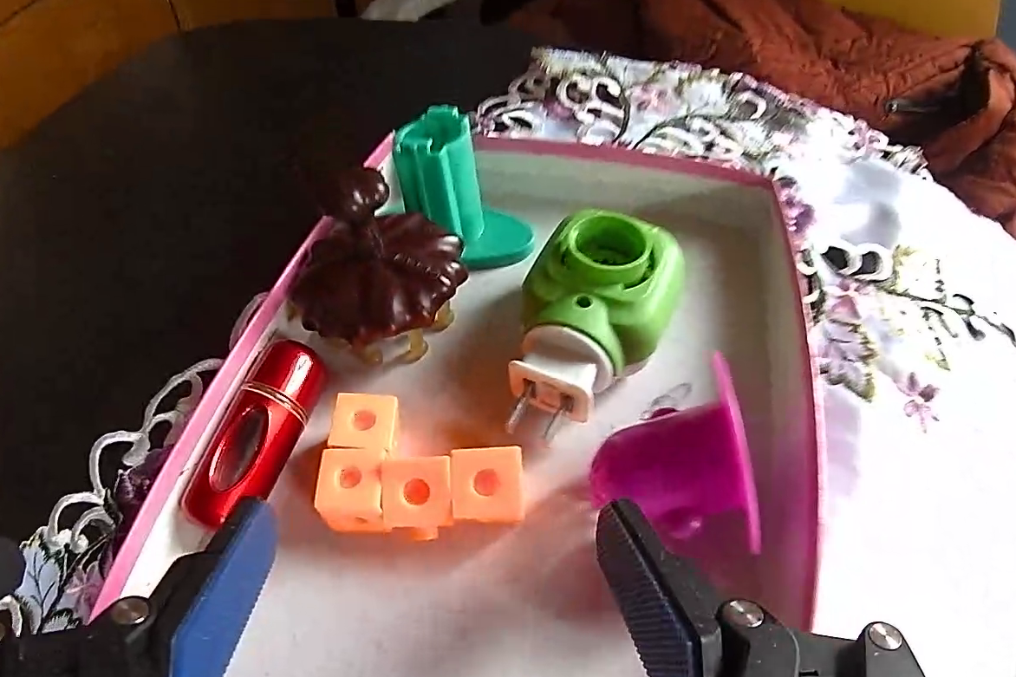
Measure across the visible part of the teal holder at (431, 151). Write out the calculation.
Physical span ≈ 6.9 cm
Edge pixels: (411, 122), (496, 267)
Apparent span = sqrt((496 - 411)^2 + (267 - 122)^2) = 168 px
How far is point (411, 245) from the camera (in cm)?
18.4
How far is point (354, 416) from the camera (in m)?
0.16
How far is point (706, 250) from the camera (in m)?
0.21
